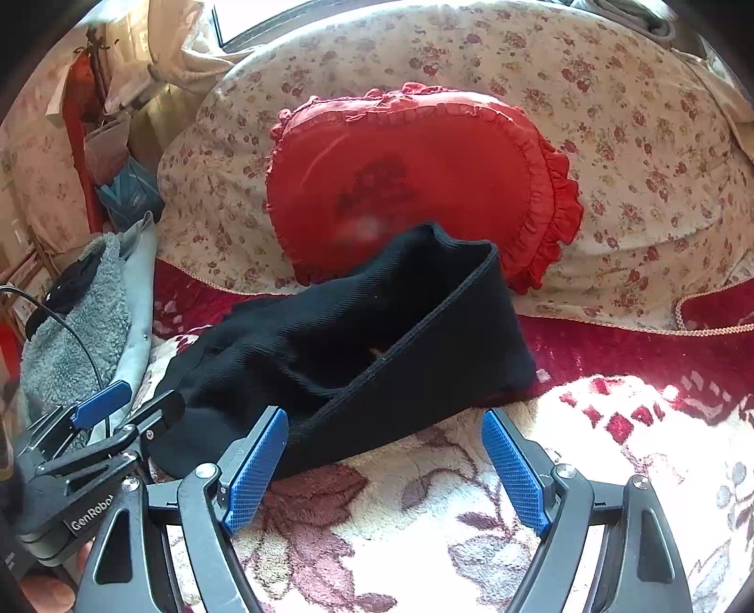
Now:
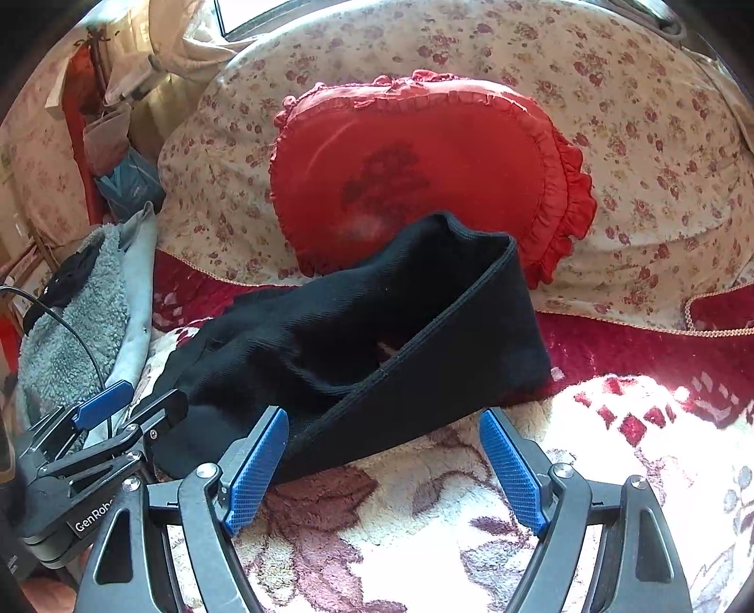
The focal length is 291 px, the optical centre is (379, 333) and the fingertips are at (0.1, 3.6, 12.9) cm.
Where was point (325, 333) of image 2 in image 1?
[319, 339]
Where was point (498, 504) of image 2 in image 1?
[484, 500]
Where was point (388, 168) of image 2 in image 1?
[378, 180]
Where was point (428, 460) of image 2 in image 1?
[416, 459]
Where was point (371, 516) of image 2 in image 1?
[362, 511]
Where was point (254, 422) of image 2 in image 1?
[253, 423]
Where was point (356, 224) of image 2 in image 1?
[349, 235]
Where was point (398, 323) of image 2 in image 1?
[389, 329]
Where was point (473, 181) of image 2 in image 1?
[460, 192]
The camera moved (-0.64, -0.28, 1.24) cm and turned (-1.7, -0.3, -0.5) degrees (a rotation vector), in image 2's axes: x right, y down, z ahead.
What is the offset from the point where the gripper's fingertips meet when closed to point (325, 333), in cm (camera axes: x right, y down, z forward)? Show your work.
In image 1: (319, 339)
Lens distortion: small
Corrected for the turn = (319, 339) rotated by (1.7, 0.3, 0.5) degrees = (321, 330)
Shift in x = 321 - 325 = -4 px, too small to triangulate
Depth by eye ≈ 22.5 cm
Right of the camera = (x - centre x) · depth / focal length = (325 - 379) · 22.5 / 291 = -4.2 cm
Down from the camera = (y - centre y) · depth / focal length = (333 - 333) · 22.5 / 291 = 0.0 cm
Offset = (right, down, depth) - fingertips = (-4.2, 0.0, 22.5) - (0.1, 3.6, 12.9) = (-4.3, -3.6, 9.6) cm
Between the fingers? no
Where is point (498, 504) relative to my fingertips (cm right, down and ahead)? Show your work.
In image 1: (484, 500)
Lens distortion: too large to triangulate
Depth by eye ≈ 15.5 cm
Right of the camera ≈ 7.8 cm
Down from the camera ≈ 11.2 cm
Offset = (right, down, depth) - fingertips = (7.8, 11.2, 15.5) - (0.1, 3.6, 12.9) = (7.7, 7.6, 2.6) cm
Between the fingers? no
